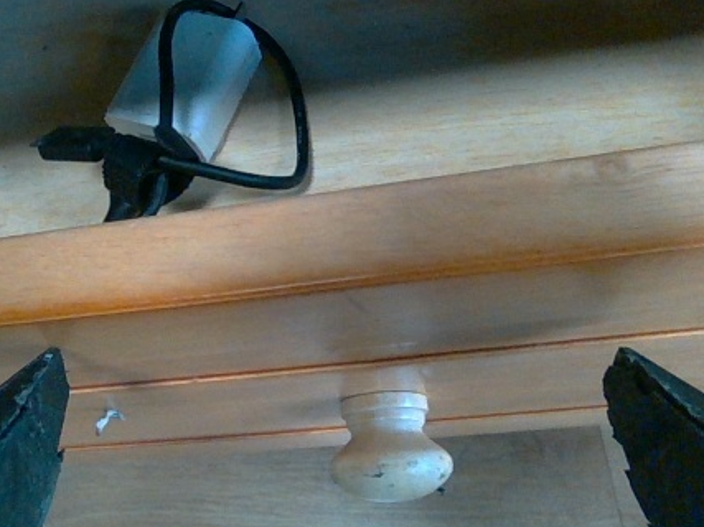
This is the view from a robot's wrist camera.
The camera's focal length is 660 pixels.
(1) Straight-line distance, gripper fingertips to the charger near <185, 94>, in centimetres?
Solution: About 13.1 centimetres.
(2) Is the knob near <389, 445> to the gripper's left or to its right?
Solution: Hmm, right.
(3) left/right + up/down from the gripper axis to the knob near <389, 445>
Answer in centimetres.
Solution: Move the gripper 1.5 centimetres right and 3.0 centimetres down.
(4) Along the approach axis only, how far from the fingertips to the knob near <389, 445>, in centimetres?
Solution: Roughly 1.0 centimetres.
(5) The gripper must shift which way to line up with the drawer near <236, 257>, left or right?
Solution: Left, that's it.
